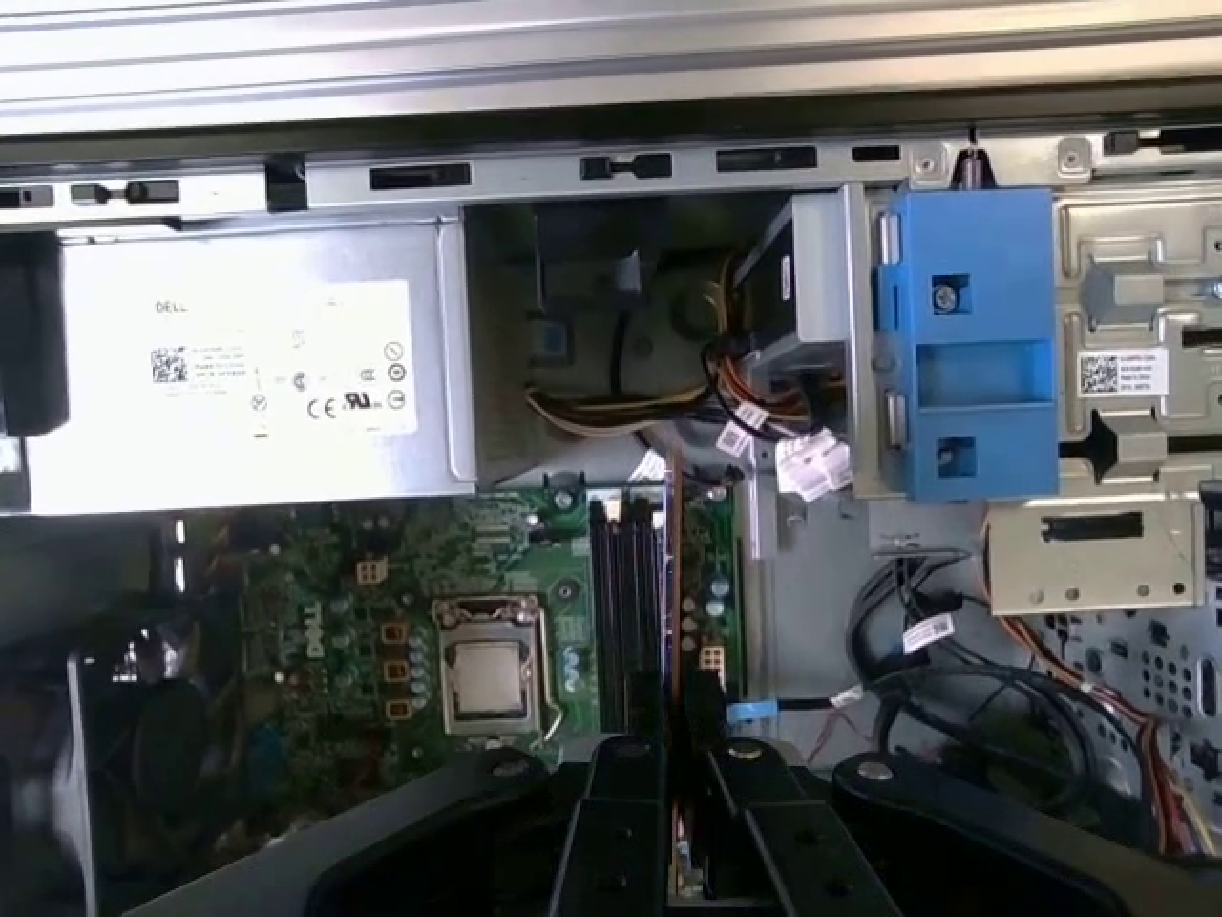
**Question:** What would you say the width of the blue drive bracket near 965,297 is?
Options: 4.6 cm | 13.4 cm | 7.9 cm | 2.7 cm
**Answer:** 4.6 cm

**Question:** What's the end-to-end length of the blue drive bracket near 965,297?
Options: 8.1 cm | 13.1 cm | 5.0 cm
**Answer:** 8.1 cm

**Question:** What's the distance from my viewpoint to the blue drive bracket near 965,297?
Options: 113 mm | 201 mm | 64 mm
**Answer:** 201 mm

